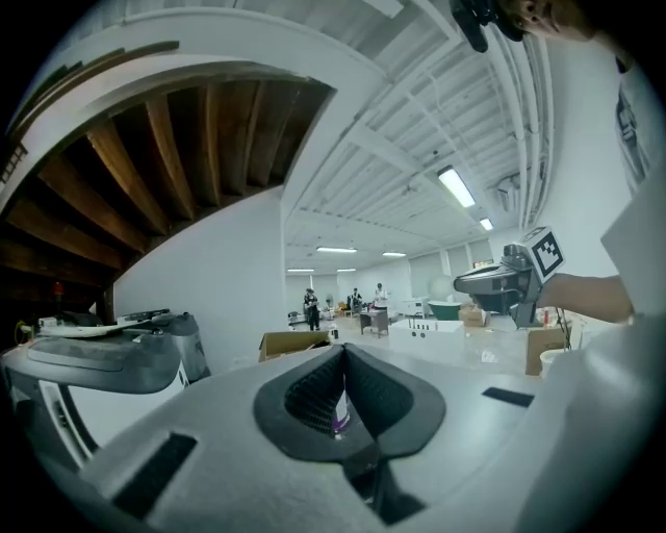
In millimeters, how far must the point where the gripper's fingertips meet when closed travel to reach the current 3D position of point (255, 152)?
1578

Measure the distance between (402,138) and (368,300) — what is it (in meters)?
5.139

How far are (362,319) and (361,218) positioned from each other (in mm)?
3163

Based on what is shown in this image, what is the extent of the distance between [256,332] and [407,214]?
130.96 inches

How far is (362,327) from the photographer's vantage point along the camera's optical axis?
4.762 meters

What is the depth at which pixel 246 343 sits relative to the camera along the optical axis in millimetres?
1316

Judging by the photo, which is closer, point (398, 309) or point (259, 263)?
point (259, 263)

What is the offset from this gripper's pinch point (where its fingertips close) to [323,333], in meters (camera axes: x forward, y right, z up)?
(1.180, -0.139, -0.523)

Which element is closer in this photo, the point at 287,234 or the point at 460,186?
the point at 460,186

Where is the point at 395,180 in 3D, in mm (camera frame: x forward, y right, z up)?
(1990, 812, 1218)

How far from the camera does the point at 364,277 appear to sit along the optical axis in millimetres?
5897

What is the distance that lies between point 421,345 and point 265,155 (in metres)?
3.635

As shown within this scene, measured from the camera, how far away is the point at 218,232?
130.7 centimetres

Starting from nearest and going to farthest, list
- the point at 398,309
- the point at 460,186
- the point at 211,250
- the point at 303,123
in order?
the point at 303,123
the point at 211,250
the point at 460,186
the point at 398,309

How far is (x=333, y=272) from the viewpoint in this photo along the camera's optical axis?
6083 mm

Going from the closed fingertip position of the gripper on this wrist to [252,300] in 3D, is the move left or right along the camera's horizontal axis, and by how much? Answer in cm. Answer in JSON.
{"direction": "left", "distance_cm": 86.3}

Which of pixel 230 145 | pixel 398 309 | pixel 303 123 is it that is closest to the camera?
pixel 230 145

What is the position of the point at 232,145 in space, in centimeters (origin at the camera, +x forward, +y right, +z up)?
(81.4, -73.9, 85.1)

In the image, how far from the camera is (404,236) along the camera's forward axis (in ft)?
14.005

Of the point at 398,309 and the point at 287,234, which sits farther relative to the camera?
the point at 398,309

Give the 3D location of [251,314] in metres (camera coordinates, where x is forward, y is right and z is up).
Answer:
(1.402, -0.858, -0.476)

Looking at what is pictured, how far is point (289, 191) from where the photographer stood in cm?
166.9

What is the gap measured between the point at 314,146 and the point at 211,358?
2.081 m

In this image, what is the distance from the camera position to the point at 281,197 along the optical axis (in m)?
1.782

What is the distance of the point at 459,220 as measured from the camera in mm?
3275

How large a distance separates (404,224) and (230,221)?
3.490 metres

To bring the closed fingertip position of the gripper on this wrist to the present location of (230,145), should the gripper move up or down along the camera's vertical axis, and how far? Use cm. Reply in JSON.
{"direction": "up", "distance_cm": 90.3}
